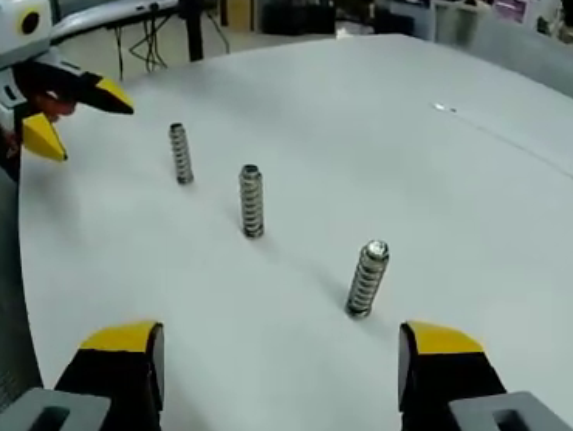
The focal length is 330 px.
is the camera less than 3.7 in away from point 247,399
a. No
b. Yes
a
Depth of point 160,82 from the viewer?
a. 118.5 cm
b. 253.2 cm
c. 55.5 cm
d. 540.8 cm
c
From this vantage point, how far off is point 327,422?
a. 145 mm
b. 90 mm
a
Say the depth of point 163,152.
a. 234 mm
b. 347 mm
b
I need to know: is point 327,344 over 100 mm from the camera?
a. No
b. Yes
b
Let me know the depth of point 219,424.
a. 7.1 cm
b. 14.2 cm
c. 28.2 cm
b
